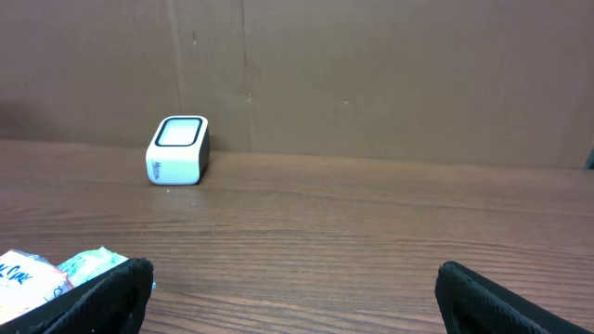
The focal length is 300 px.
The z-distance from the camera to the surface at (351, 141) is 60.6cm.
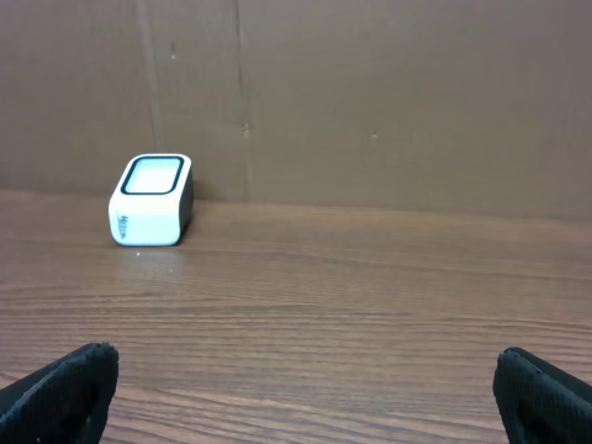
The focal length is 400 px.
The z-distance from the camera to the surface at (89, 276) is 46.0cm.
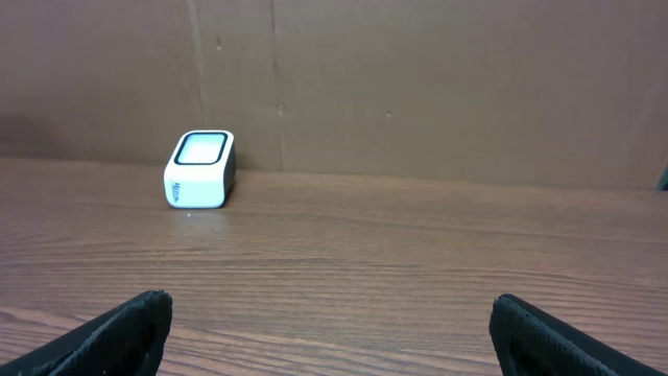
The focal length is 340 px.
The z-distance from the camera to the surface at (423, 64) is 53.3cm.
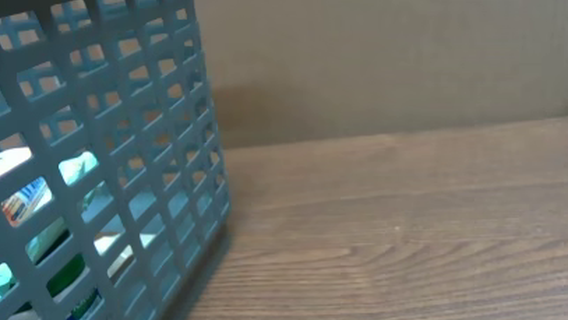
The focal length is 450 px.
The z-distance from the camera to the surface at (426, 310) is 31.4cm.
